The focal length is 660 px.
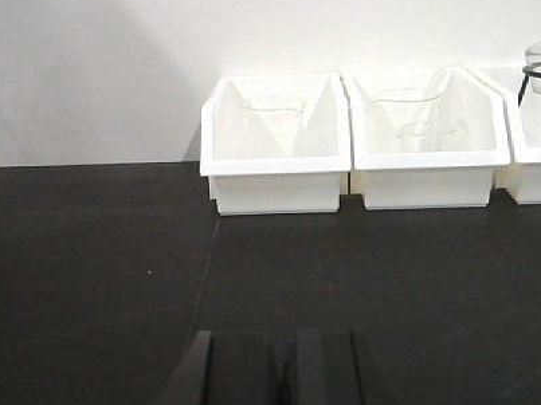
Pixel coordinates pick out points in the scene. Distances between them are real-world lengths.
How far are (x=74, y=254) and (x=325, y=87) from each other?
1.220ft

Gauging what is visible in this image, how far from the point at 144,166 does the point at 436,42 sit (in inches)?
16.26

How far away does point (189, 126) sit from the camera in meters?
0.895

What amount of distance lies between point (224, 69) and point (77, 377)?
1.677ft

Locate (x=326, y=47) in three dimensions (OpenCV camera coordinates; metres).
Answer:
(0.072, -0.198, 0.850)

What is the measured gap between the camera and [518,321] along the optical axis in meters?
0.486

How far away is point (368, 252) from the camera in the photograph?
0.608 metres

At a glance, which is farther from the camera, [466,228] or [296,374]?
[466,228]

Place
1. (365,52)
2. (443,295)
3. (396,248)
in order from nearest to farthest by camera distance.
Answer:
(443,295) → (396,248) → (365,52)

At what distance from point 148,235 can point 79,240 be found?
0.068 metres

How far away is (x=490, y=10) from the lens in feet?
2.710

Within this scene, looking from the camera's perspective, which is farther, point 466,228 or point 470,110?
point 470,110

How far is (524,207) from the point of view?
68.9 cm

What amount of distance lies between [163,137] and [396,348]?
53.2 centimetres

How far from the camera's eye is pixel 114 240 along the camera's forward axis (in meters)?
0.665

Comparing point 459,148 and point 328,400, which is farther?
point 459,148

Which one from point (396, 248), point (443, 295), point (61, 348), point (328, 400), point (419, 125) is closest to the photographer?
point (328, 400)

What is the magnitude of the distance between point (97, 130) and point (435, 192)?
0.464 metres

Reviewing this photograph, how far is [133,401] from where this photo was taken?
42.2 centimetres

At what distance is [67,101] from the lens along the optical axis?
0.887 meters

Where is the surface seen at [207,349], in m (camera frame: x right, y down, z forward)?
(-0.010, 0.024, 0.108)

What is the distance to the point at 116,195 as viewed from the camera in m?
0.791

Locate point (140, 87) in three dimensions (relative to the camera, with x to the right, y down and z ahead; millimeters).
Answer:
(-171, -151, 877)
